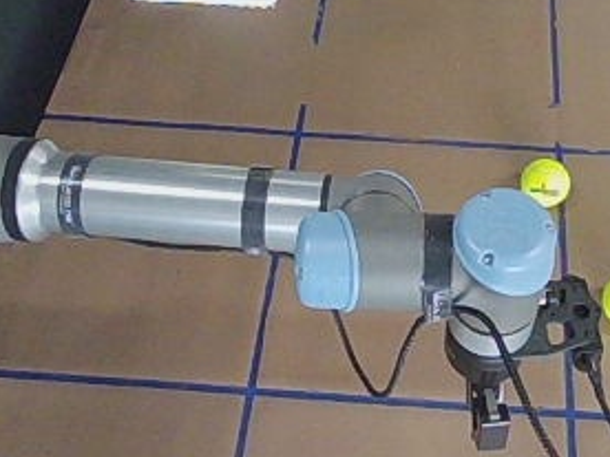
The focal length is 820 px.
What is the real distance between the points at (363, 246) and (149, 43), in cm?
89.8
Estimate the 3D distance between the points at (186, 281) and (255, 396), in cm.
19.2
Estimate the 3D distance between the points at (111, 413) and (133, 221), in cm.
39.5
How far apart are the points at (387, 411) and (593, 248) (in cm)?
36.5
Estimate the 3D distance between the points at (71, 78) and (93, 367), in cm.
50.7
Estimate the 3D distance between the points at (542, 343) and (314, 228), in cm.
23.2
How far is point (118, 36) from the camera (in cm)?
136.5
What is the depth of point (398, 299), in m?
0.609
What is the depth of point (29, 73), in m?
1.421
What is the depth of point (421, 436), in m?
0.987
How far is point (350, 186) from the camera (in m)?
0.733
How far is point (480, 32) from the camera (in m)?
1.377
